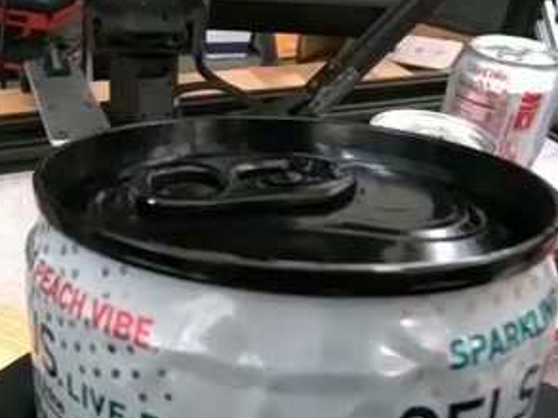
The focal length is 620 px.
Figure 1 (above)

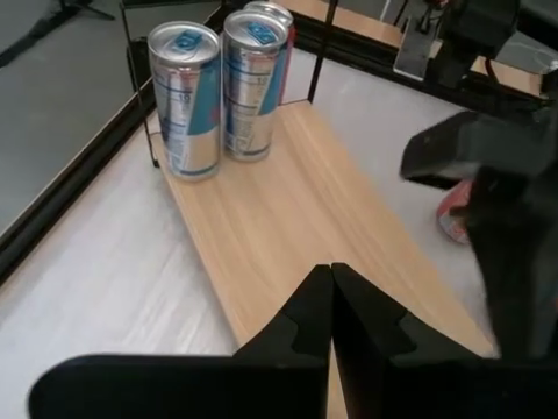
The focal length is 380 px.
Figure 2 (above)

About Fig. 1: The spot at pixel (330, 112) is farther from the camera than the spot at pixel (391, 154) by 48.1 cm.
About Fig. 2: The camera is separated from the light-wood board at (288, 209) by 37.2 cm.
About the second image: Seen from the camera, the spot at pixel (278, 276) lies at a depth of 33.0 cm.
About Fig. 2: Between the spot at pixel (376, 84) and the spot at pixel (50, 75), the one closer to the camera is the spot at pixel (376, 84).
